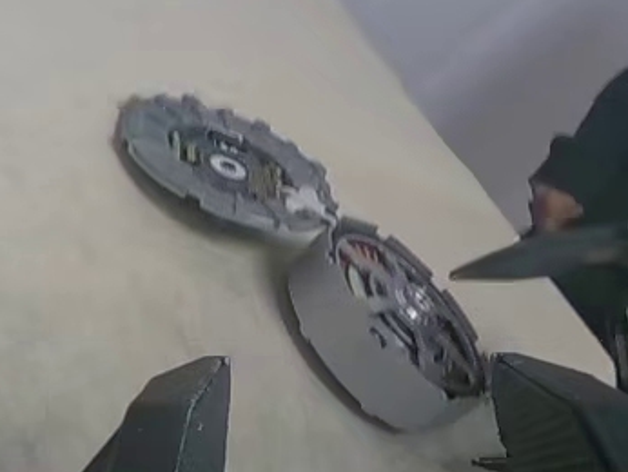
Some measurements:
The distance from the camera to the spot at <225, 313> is 235 millimetres.
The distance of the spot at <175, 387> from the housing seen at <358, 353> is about 164 millimetres.
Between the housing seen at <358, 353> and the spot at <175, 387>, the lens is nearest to the spot at <175, 387>.
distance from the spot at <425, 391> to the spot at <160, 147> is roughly 130 millimetres
